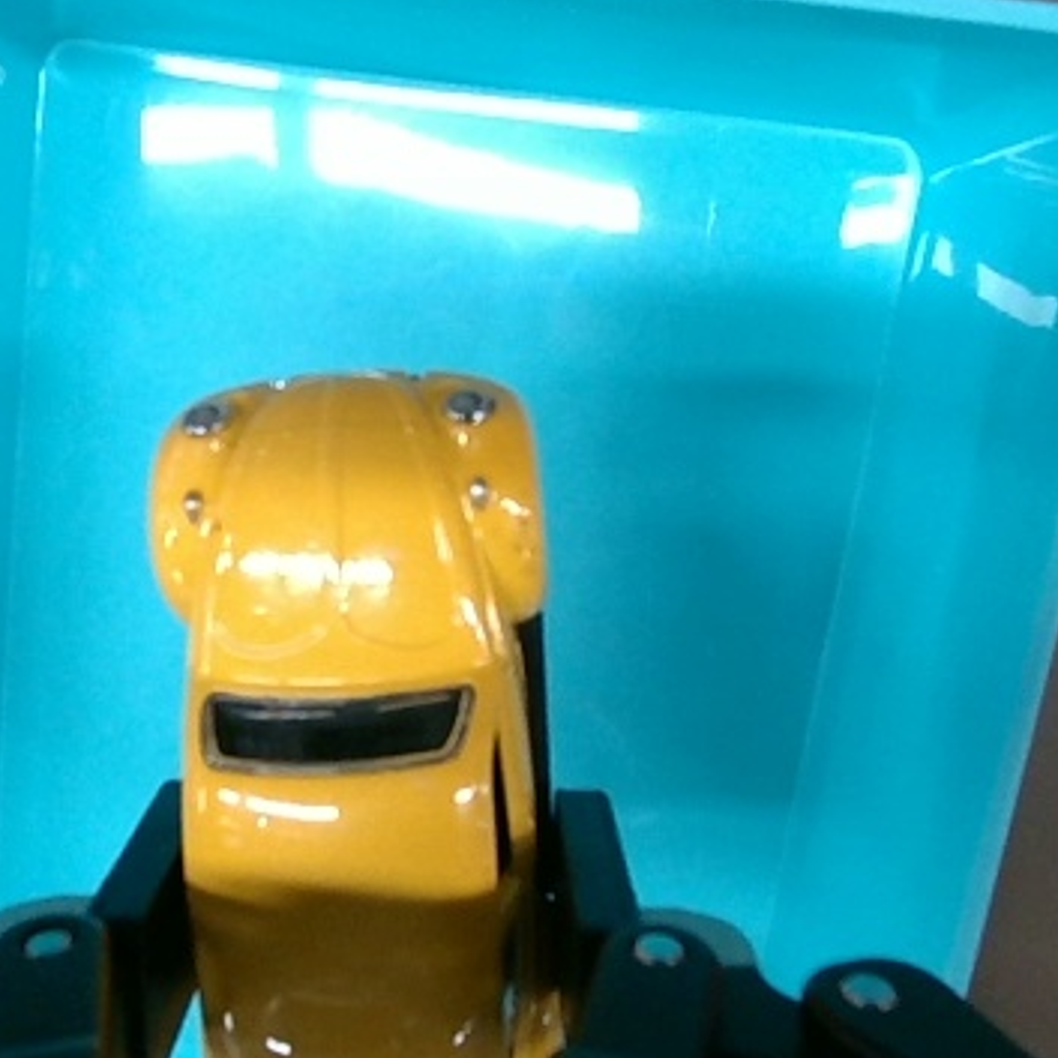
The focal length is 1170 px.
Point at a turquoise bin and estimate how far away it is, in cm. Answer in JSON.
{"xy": [795, 244], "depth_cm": 28.3}
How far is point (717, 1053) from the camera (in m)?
0.104
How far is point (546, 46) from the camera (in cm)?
23.6
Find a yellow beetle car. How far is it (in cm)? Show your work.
Pixel: (349, 552)
Opposite edges: (184, 782), (530, 749)
Size in the image = √((530 - 184)² + (782 - 749)²) = 348 px
Physical size ≈ 3.8 cm
Distance = focal length · physical size / size in the image = 1170 · 3.8 / 348 = 12.8 cm
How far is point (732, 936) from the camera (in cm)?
12.6
